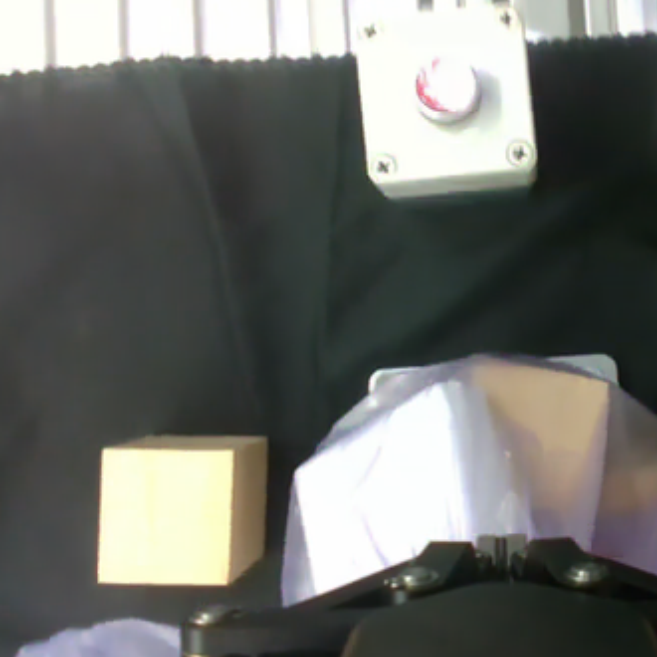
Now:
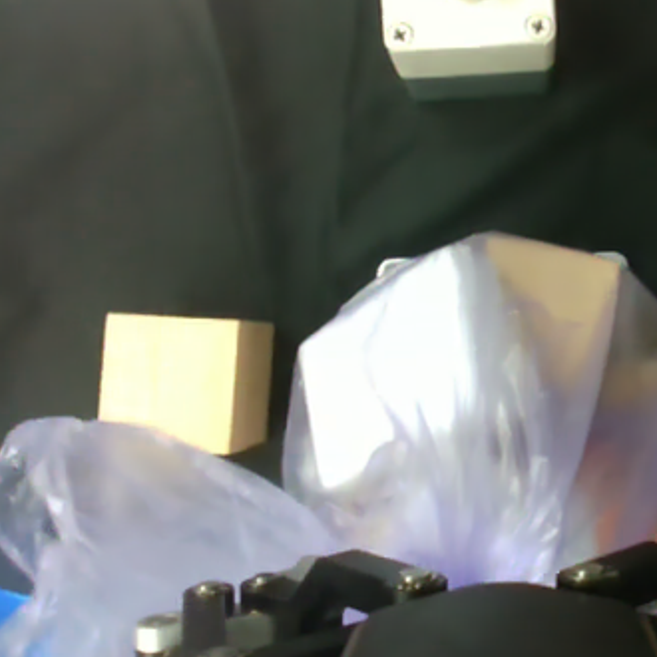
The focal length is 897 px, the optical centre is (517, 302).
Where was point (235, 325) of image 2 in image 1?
[230, 454]
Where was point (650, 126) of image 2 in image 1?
[633, 228]
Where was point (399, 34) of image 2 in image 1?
[382, 166]
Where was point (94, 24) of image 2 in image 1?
[79, 146]
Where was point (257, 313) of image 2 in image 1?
[251, 428]
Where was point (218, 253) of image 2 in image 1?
[210, 370]
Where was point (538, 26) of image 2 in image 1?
[519, 153]
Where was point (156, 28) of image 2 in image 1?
[141, 148]
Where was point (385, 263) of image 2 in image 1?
[376, 375]
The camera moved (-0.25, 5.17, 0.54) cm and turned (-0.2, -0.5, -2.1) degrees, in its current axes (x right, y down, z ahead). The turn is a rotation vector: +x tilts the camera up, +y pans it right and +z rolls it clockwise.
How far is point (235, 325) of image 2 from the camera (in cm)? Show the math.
Same point in image 1: (230, 454)
Lens distortion: small
Corrected for the turn = (230, 454) rotated by (0.2, 0.5, 2.1) degrees = (233, 440)
Shift in y = 440 - 325 = 115 px
Pixels from centre = 440 - 302 = 138 px
Depth = (focal length · move down - pixels from centre · move ahead) / shift = (897 · 5.17 - 138 · 0.54) / 115 = (4637.49 - 74.52) / 115 = 4562.97 / 115 = 39.7 cm
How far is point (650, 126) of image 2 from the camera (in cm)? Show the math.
Same point in image 1: (633, 228)
Lens distortion: small
Corrected for the turn = (633, 228) rotated by (0.2, 0.5, 2.1) degrees = (644, 229)
Shift in y = 229 - 126 = 103 px
Pixels from centre = 229 - 302 = -73 px
Depth = (focal length · move down - pixels from centre · move ahead) / shift = (897 · 5.17 - (-73) · 0.54) / 103 = (4637.49 - (-39.42)) / 103 = 4676.91 / 103 = 45.4 cm
